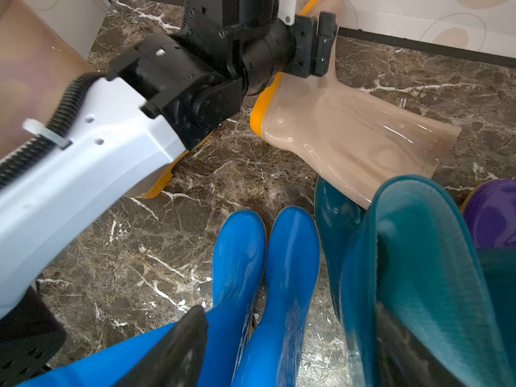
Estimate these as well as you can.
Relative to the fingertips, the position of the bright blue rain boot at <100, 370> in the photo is lower.
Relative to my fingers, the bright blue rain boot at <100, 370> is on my left.
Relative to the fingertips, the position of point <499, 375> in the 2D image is lower.
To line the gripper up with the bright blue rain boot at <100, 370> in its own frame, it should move 0.109 meters to the left and 0.053 meters down.
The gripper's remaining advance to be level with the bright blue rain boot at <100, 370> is 0.005 meters.
